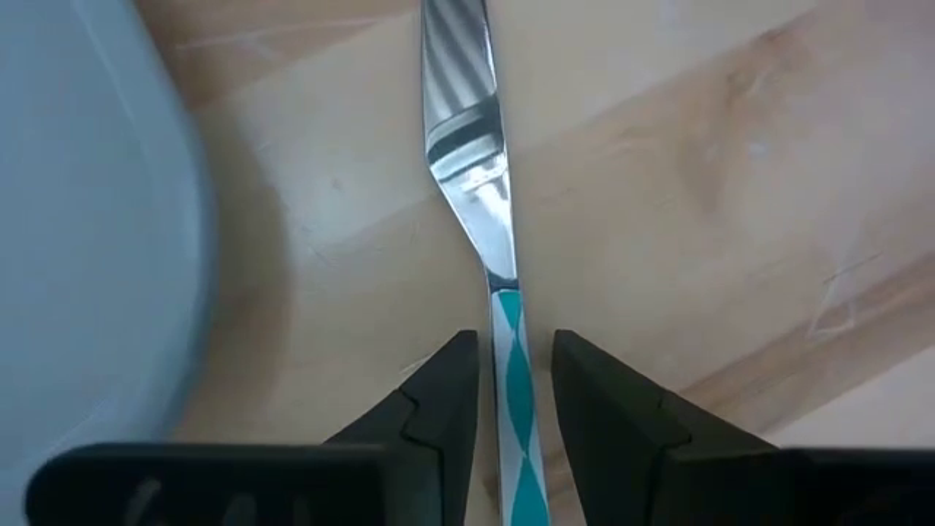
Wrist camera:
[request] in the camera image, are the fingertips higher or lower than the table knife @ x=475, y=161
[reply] In the camera image, the fingertips appear lower than the table knife @ x=475, y=161.
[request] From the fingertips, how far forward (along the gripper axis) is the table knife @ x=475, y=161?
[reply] Still 1.5 cm.
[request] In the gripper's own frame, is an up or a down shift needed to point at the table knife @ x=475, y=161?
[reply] It's up in the gripper's frame.
